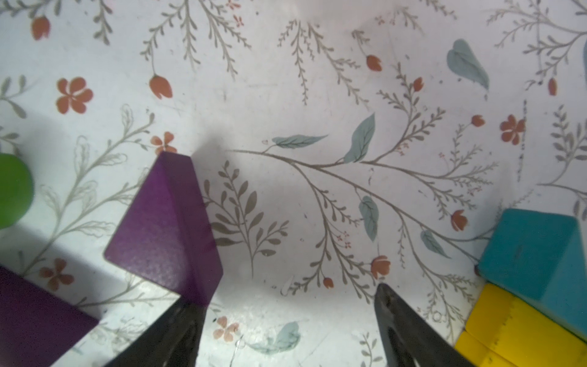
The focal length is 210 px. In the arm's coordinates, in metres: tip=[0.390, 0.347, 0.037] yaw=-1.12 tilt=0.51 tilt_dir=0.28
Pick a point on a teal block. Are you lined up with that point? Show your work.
Teal block: at (533, 259)
Where the gripper would land: (289, 283)
Error right in the picture ≈ 0.120 m
Error up in the picture ≈ 0.014 m
Picture right, in the arm's axes = (cos(yaw), sin(yaw)) = (cos(-1.12), sin(-1.12)) = (0.436, -0.900)
Picture up, in the arm's axes = (-sin(yaw), cos(yaw)) = (0.900, 0.436)
Move = error right × picture right + error up × picture up = 0.120 × (0.436, -0.900) + 0.014 × (0.900, 0.436) = (0.065, -0.102) m
Target = tip + move = (0.390, 0.347) + (0.065, -0.102) = (0.455, 0.245) m
Distance to move = √(0.065² + (-0.102)²) = 0.121 m
Lined up (within 0.02 m)? 0.121 ≥ 0.02, so no
